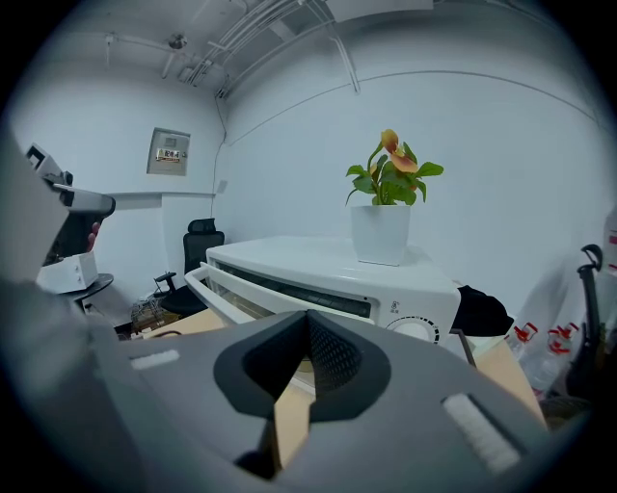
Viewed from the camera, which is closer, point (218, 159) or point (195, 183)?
point (195, 183)

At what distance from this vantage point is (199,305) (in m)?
1.00

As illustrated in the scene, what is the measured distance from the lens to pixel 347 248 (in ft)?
0.84

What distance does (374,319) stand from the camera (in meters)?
0.13

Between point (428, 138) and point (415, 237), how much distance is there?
60.1cm

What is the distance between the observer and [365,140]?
796 millimetres

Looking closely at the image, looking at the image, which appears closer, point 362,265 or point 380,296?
point 380,296

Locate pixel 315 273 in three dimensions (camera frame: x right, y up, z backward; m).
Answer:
(0.008, -0.034, -0.152)

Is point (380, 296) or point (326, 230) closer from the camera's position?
point (380, 296)

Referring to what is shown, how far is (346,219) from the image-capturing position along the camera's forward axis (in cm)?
95.0

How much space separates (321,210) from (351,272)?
36.69 inches

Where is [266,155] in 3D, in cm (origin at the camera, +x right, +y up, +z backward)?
(-40.3, 83.1, -125.6)

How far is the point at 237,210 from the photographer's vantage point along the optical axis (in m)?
1.59

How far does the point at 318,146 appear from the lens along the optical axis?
975 mm

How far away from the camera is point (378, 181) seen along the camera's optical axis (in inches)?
6.04

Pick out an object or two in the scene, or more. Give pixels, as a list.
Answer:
- white handle bar (214, 295)

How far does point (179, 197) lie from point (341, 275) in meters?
2.00

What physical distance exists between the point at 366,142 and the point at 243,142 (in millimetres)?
1389
